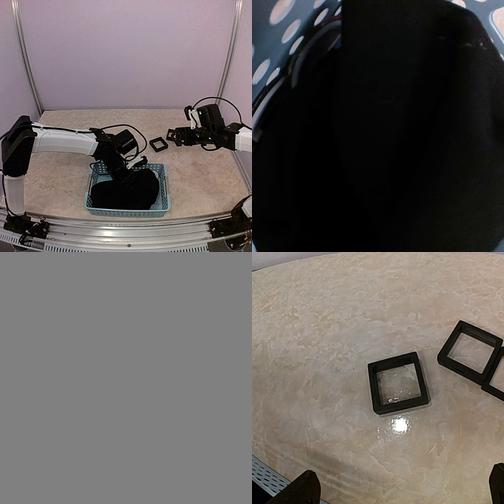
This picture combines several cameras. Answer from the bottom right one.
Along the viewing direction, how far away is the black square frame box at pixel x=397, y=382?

28.6 cm

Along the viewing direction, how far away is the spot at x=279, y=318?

43.0 cm

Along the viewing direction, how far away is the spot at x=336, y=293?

40.2 cm

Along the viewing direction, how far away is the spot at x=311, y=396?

32.1 cm

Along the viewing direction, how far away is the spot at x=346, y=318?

36.5 cm

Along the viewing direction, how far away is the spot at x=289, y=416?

31.8 cm

